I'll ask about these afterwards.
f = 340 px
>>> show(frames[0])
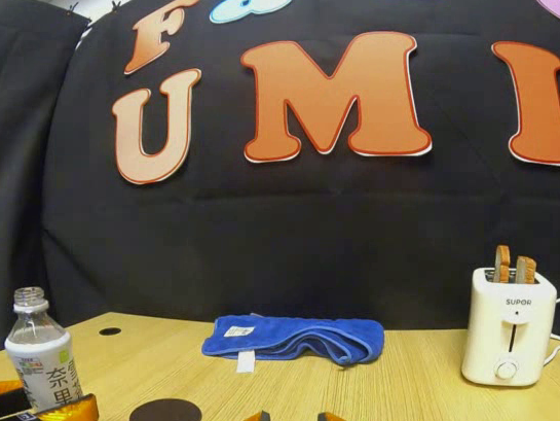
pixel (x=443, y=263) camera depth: 0.540 m
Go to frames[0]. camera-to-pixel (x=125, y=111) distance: 0.835 m
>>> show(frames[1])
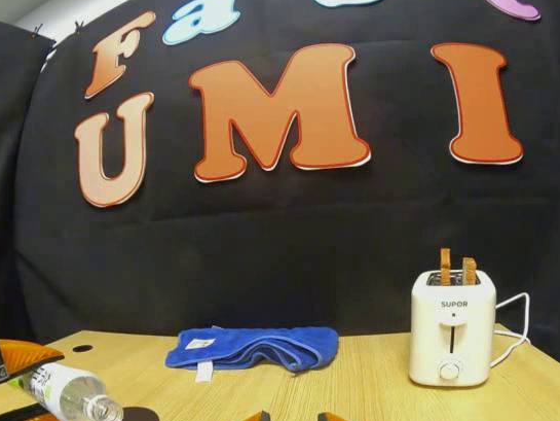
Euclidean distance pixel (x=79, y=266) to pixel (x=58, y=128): 0.541 m
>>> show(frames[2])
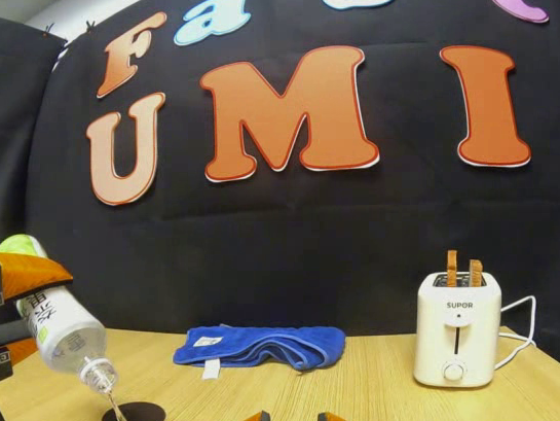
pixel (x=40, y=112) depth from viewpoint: 1.019 m
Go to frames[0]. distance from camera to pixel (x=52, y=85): 0.984 m
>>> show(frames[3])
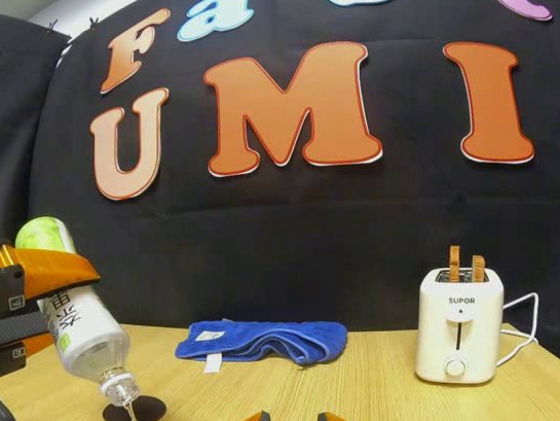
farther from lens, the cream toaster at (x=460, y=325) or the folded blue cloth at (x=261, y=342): the folded blue cloth
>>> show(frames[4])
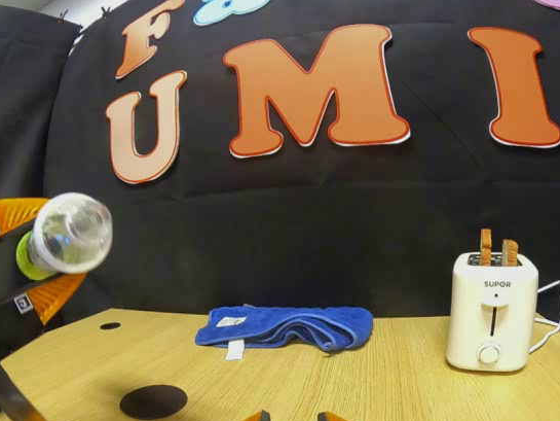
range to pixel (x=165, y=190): 0.760 m
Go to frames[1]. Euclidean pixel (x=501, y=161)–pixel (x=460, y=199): 0.118 m
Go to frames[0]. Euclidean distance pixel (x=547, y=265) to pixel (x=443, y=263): 0.215 m
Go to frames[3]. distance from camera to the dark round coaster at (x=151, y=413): 0.332 m
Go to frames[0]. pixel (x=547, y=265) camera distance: 0.449 m
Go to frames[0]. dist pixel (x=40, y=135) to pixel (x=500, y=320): 1.373 m
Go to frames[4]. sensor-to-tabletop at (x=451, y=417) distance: 0.242 m
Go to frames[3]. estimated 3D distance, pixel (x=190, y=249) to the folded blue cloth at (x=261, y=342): 0.302 m
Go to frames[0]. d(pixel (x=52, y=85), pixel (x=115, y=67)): 0.372 m
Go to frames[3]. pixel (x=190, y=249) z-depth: 0.723 m
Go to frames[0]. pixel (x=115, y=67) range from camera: 0.890 m
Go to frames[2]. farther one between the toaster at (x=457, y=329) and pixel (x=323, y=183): pixel (x=323, y=183)
